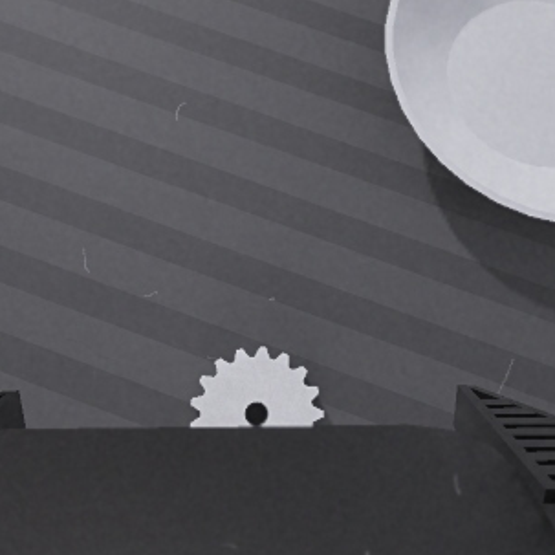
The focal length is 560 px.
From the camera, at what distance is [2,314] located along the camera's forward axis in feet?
0.695

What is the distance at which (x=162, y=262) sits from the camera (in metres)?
0.220

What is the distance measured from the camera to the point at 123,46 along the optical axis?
24.0 cm

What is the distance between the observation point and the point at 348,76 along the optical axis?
24.4cm

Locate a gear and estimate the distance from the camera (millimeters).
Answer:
(261,387), 200 millimeters

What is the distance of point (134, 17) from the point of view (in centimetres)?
24.4

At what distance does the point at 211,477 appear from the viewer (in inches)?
2.63

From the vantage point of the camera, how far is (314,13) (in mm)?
250

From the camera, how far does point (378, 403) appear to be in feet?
0.700
